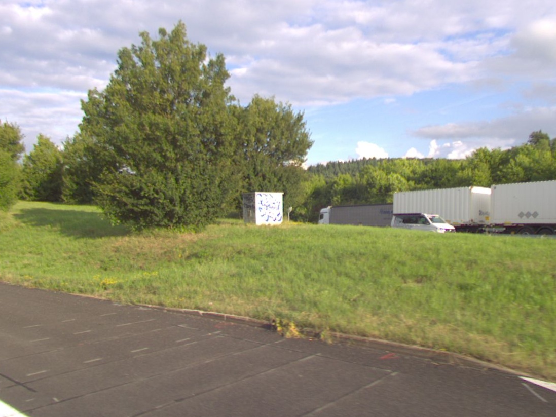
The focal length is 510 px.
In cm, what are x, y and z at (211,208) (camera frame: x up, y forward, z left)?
(0, 1907, 251)

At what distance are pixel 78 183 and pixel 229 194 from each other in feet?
104

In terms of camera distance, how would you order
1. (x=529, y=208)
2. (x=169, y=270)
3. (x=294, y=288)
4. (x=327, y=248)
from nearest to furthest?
(x=294, y=288), (x=169, y=270), (x=327, y=248), (x=529, y=208)

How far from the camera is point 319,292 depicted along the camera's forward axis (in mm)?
8605

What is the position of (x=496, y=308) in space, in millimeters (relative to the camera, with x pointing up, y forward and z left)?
(-1348, 6963, -3038)

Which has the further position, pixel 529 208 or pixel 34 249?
pixel 529 208

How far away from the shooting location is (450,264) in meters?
10.4

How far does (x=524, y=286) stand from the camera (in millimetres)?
8038

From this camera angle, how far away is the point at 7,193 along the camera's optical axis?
31.3 m

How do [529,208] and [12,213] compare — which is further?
[12,213]

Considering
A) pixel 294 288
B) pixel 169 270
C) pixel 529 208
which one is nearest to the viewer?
pixel 294 288

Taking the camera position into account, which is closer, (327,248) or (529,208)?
(327,248)

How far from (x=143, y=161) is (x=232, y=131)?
128 inches

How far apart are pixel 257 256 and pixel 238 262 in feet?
2.40

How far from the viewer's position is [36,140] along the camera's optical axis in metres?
56.4

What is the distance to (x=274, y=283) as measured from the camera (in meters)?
9.57

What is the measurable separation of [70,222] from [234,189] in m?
12.6

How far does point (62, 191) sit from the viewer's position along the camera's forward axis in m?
55.9

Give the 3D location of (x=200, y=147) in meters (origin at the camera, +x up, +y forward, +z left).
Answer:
(2.12, 18.24, 2.76)

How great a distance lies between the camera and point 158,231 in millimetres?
18854

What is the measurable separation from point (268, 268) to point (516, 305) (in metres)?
5.71

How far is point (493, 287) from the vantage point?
26.7 feet

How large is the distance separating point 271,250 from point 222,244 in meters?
2.47
